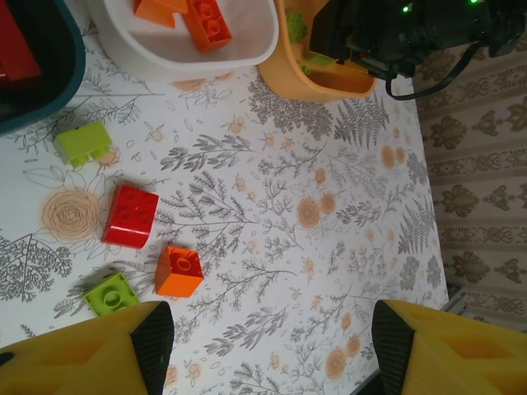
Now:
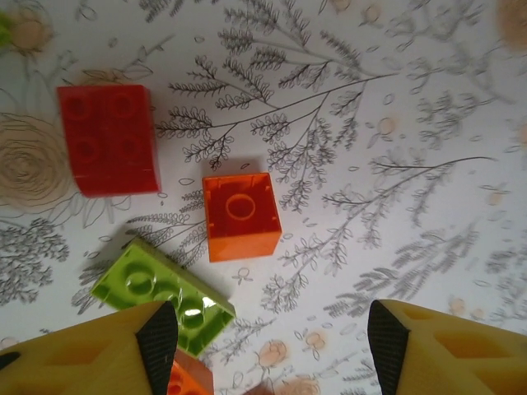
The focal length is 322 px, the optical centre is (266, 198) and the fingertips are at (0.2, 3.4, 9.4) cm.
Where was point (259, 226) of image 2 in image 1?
[192, 274]
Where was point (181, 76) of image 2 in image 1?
[167, 196]
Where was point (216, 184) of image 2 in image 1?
[172, 251]
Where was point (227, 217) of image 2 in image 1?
[177, 267]
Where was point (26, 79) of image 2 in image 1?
[96, 175]
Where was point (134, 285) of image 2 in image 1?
[107, 300]
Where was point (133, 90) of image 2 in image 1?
[155, 197]
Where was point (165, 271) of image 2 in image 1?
[128, 296]
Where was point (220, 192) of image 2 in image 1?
[173, 255]
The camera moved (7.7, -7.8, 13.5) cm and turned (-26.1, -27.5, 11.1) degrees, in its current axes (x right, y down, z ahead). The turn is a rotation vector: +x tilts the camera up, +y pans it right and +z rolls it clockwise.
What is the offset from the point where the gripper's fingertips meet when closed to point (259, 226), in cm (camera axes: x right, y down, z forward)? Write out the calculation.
In image 1: (192, 274)
Lens distortion: small
With the camera's turn undone = (192, 274) rotated by (26.1, 27.5, -11.1) degrees = (353, 120)
Shift in y = 120 - 226 = -106 px
Pixels from centre = 120 - 198 = -78 px
Depth = (focal length * move down - pixels from centre * move ahead) / shift = (322 * (-7.8) - (-78) * 13.5) / (-106) = (-2511.6 - (-1053)) / (-106) = -1458.6 / (-106) = 13.8 cm
Right of the camera = (x - centre x) * depth / focal length = (259 - 266) * 13.8 / 322 = -0.3 cm
Down from the camera = (y - centre y) * depth / focal length = (226 - 198) * 13.8 / 322 = 1.2 cm
Offset = (right, down, depth) - fingertips = (-0.3, 1.2, 13.8) - (0.2, 3.4, 9.4) = (-0.5, -2.2, 4.4) cm
Between the fingers? no
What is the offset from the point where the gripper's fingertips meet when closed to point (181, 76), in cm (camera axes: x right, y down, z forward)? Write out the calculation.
In image 1: (167, 196)
Lens distortion: small
With the camera's turn undone = (167, 196) rotated by (26.1, 27.5, -11.1) degrees = (311, 44)
Shift in x = 311 - 181 = 130 px
Pixels from centre = 311 - 266 = 45 px
Depth = (focal length * move right - pixels from centre * move ahead) / shift = (322 * 7.7 - 45 * 13.5) / 130 = (2479.4 - 607.5) / 130 = 1871.9 / 130 = 14.4 cm
Right of the camera = (x - centre x) * depth / focal length = (181 - 266) * 14.4 / 322 = -3.8 cm
Down from the camera = (y - centre y) * depth / focal length = (76 - 198) * 14.4 / 322 = -5.5 cm
Offset = (right, down, depth) - fingertips = (-3.8, -5.5, 14.4) - (0.2, 3.4, 9.4) = (-4.0, -8.9, 5.0) cm
Between the fingers? no
